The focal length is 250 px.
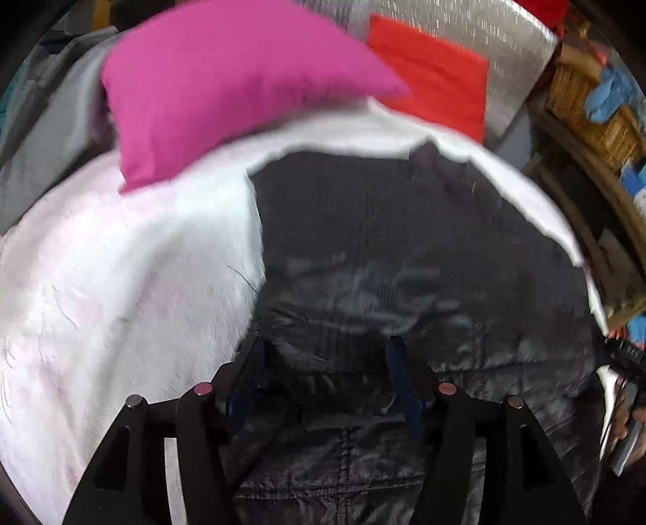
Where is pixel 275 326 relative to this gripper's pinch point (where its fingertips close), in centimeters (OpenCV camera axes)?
(-2.7, -0.7, 1.0)

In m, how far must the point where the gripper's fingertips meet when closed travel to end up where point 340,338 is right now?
0.015

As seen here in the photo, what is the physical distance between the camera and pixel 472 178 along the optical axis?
28.6 cm

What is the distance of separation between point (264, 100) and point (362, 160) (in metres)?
0.121

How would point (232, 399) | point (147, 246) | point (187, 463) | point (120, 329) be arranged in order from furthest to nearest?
point (147, 246), point (120, 329), point (232, 399), point (187, 463)

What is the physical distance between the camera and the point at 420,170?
0.845ft

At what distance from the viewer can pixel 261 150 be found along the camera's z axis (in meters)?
0.249

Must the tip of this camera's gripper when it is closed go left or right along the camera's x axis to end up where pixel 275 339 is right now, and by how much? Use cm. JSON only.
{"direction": "left", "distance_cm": 2.6}

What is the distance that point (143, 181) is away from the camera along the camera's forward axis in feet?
0.584

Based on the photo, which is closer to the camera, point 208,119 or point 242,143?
point 208,119

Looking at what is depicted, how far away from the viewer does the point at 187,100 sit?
0.503 ft

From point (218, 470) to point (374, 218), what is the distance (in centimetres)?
19.1

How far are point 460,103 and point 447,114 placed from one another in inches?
2.86

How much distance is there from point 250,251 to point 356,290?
0.287 feet

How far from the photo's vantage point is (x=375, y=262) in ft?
0.549

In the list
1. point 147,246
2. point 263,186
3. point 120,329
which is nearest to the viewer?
point 120,329

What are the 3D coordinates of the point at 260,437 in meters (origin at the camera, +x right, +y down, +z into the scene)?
(-0.034, 0.087, 0.111)

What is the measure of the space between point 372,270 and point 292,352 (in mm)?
75

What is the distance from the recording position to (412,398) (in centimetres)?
7.3

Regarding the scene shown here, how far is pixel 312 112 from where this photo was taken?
0.288 m

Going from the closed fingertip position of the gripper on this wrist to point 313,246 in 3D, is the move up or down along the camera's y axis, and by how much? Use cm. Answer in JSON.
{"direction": "up", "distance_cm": 5.6}

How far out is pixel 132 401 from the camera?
0.062 meters

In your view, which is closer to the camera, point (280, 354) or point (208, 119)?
point (280, 354)

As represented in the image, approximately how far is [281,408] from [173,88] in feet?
0.882

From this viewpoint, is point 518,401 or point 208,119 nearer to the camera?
point 518,401

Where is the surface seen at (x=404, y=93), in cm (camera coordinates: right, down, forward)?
(11.4, -25.6, 26.2)

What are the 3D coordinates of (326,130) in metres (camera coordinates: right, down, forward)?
(0.005, -0.195, 0.288)
